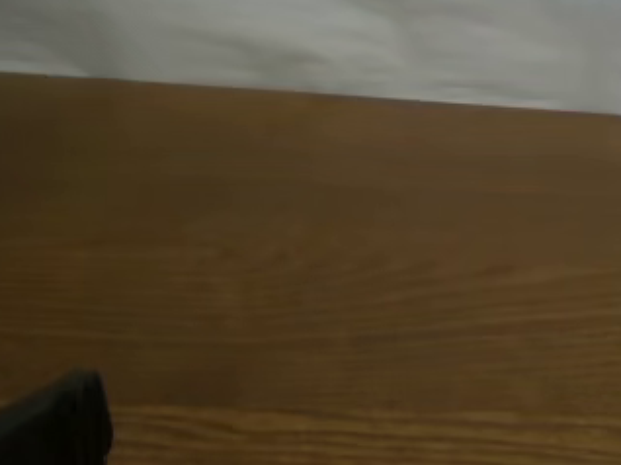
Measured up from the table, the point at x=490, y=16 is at 9.2 cm.
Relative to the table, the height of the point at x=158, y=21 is 6.6 cm.
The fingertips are 18.0 cm off the table.
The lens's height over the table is 26.0 cm.
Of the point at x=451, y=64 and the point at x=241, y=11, the point at x=241, y=11 is higher.
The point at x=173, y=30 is 5.7 cm above the table.
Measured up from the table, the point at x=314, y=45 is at 5.2 cm.
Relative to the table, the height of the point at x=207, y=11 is 7.8 cm.
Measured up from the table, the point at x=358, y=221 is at 0.0 cm.
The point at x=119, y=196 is 0.0 cm above the table.
